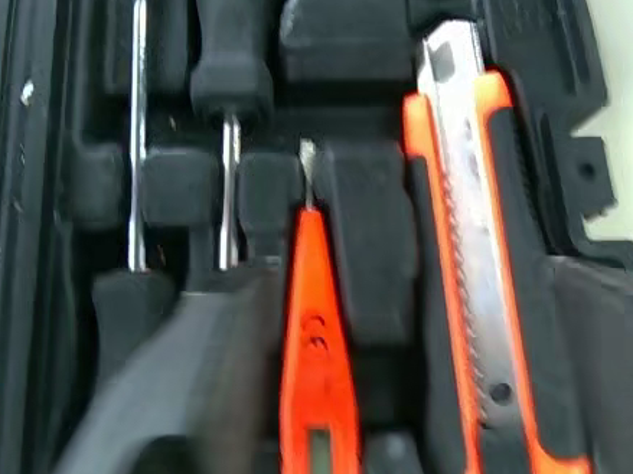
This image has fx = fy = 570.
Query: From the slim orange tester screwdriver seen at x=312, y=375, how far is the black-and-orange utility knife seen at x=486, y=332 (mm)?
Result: 42 millimeters
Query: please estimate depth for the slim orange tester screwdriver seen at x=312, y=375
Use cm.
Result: 13.0 centimeters
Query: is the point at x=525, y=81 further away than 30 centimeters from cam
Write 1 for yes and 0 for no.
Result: 0
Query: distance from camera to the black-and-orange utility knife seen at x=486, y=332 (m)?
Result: 0.132 meters
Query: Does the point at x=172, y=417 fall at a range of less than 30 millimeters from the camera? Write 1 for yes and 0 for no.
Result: 0
